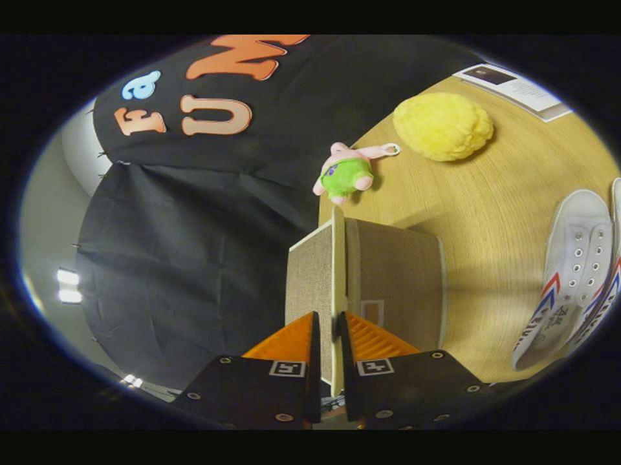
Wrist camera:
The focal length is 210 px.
For this image, determine the depth of the black cloth wall near (178, 258). No need to be exact. Spell it out.
Answer:
Sixty-five centimetres.
For this image, determine the depth of pixel (222, 374). No need to be exact. Spell it out.
Answer:
Six centimetres.
For this image, determine the depth of pixel (235, 317). No need to be exact. Spell it out.
Answer:
Sixty-nine centimetres.
For this image, determine the depth of pixel (260, 394). No need to be exact. Spell it out.
Answer:
Five centimetres.
For this image, determine the depth of pixel (207, 407). No need to be exact. Spell it out.
Answer:
Four centimetres.
For this image, determine the depth of pixel (302, 392). No need to be exact. Spell it out.
Answer:
Six centimetres.
Which sits in front relative to the camera, pixel (252, 380) or pixel (387, 342)?
Answer:
Pixel (252, 380).
What's the length of the vector from pixel (302, 392) to the black cloth wall near (178, 258)? No need to be exact. Spell it out.
Answer:
Seventy-eight centimetres.
